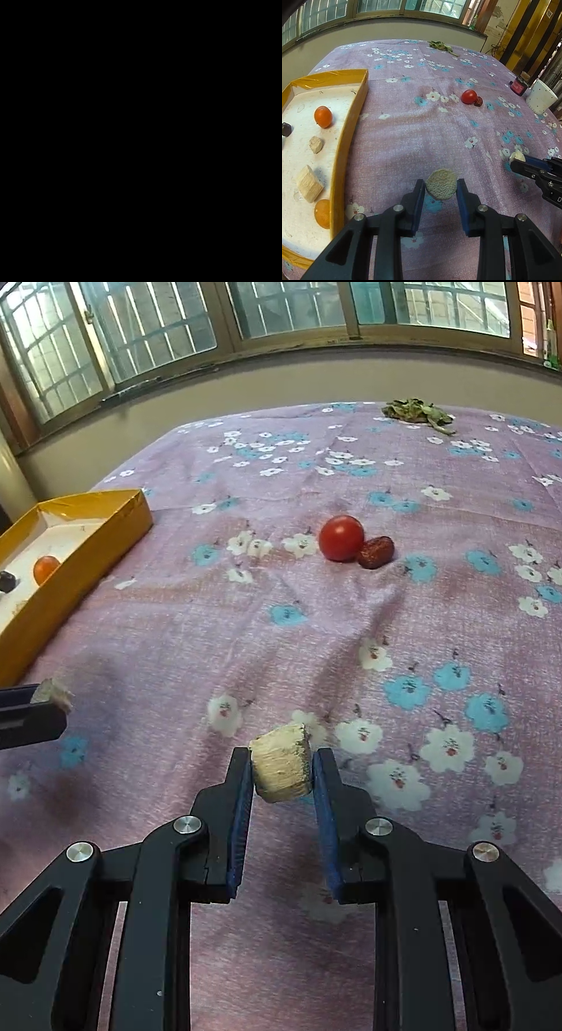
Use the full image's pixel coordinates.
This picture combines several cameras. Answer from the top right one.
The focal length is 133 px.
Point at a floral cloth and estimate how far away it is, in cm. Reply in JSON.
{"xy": [407, 133], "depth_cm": 18.7}
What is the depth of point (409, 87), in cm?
24.6
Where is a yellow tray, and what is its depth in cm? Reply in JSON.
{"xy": [355, 112], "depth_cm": 15.7}
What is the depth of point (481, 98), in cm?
26.8
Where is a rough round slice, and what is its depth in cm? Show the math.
Location: (441, 186)
Endpoints: (431, 196), (453, 172)
Span in pixels = √((453 − 431)² + (196 − 172)²) = 33 px
True span ≈ 2.9 cm
Depth = focal length × true span ÷ span in pixels = 133 × 2.9 ÷ 33 = 11.7 cm
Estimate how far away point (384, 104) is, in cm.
20.8
